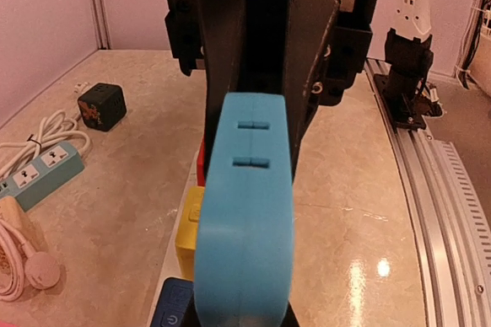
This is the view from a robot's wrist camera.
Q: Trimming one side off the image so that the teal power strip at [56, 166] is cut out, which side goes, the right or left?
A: left
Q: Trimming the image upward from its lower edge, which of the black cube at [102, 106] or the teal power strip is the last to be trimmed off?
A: the black cube
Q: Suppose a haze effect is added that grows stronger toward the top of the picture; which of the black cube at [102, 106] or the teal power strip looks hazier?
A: the black cube
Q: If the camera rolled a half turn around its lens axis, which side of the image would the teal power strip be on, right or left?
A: right
